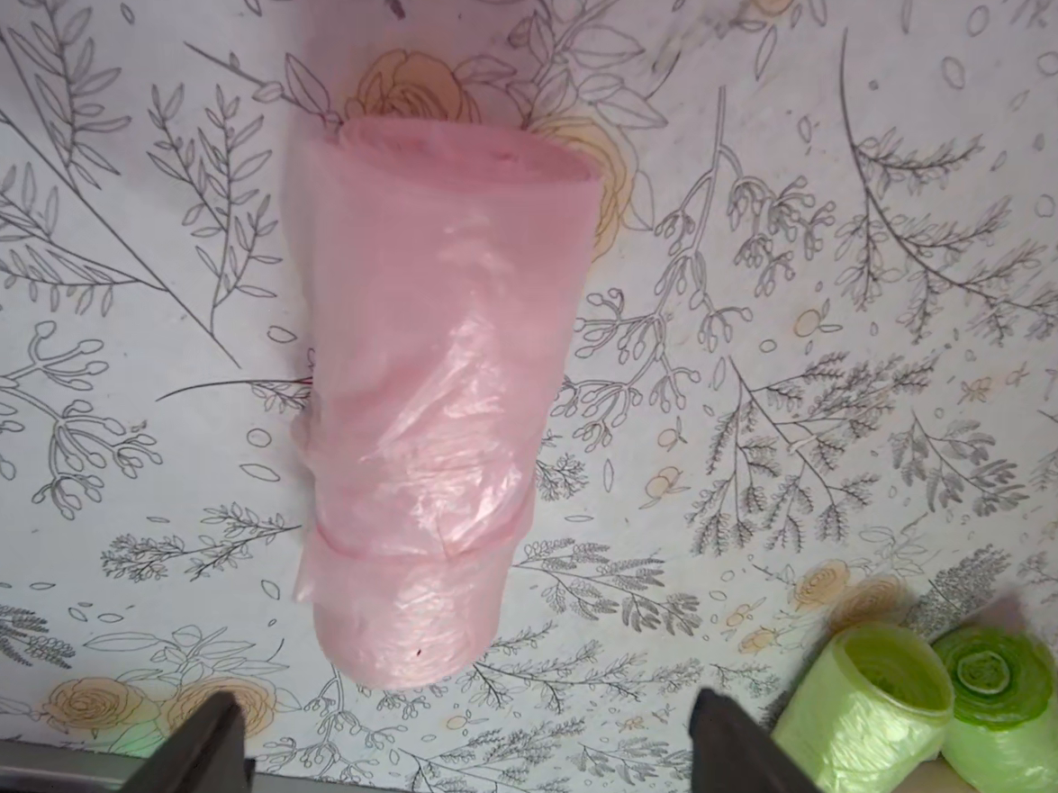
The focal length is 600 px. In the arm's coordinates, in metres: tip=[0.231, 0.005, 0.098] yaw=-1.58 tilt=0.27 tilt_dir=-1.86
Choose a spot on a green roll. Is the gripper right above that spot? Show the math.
Green roll: at (863, 725)
Spot straight below the gripper: (426, 511)
Error right in the picture ≈ 0.192 m
Error up in the picture ≈ -0.174 m
Picture right, in the arm's axes = (cos(yaw), sin(yaw)) = (cos(-1.58), sin(-1.58)) = (-0.009, -1.000)
Picture up, in the arm's axes = (-sin(yaw), cos(yaw)) = (1.000, -0.009)
Move = error right × picture right + error up × picture up = 0.192 × (-0.009, -1.000) + (-0.174) × (1.000, -0.009) = (-0.176, -0.190) m
Goal = tip + move = (0.231, 0.005) + (-0.176, -0.190) = (0.055, -0.185) m
Length of the move = √((-0.176)² + (-0.190)²) = 0.259 m
Lined up (within 0.02 m)? 0.259 ≥ 0.02, so no
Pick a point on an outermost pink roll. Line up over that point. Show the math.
Outermost pink roll: at (442, 219)
Spot straight below the gripper: (426, 511)
Error right in the picture ≈ 0.005 m
Error up in the picture ≈ 0.061 m
Picture right, in the arm's axes = (cos(yaw), sin(yaw)) = (cos(-1.58), sin(-1.58)) = (-0.009, -1.000)
Picture up, in the arm's axes = (-sin(yaw), cos(yaw)) = (1.000, -0.009)
Move = error right × picture right + error up × picture up = 0.005 × (-0.009, -1.000) + 0.061 × (1.000, -0.009) = (0.061, -0.006) m
Goal = tip + move = (0.231, 0.005) + (0.061, -0.006) = (0.292, -0.001) m
Length of the move = √(0.061² + (-0.006)²) = 0.061 m
Lined up before the move (within 0.02 m)? 0.061 ≥ 0.02, so no
